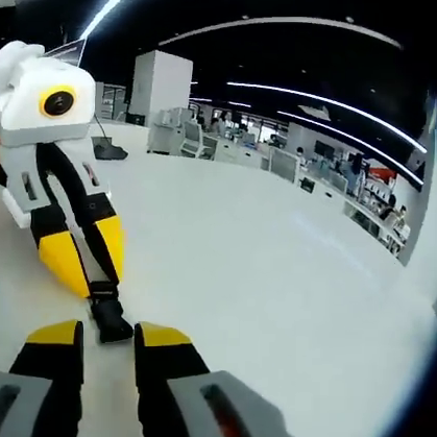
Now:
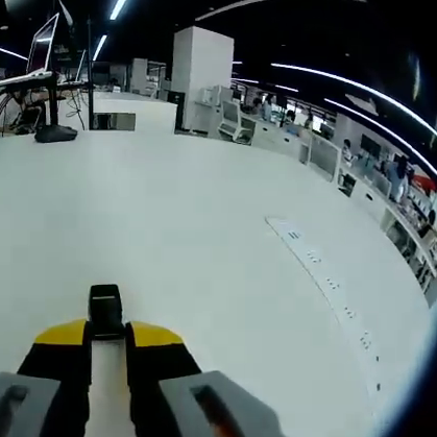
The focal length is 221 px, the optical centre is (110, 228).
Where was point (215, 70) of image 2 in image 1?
[173, 92]
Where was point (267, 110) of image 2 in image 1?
[221, 126]
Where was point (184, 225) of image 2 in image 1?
[250, 216]
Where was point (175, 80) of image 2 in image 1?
[135, 103]
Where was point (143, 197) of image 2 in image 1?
[219, 201]
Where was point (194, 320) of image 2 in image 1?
[288, 253]
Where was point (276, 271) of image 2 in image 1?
[298, 235]
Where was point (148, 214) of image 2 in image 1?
[231, 210]
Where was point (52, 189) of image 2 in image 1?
[164, 195]
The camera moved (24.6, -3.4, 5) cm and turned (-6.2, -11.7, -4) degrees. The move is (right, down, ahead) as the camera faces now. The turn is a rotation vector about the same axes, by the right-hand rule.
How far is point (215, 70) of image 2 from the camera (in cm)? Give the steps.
Same point in image 1: (173, 92)
Lens distortion: too large to triangulate
Estimated depth: about 335.4 cm
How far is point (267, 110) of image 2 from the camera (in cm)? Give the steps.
Same point in image 1: (221, 126)
Lens distortion: too large to triangulate
Estimated depth: about 319.1 cm
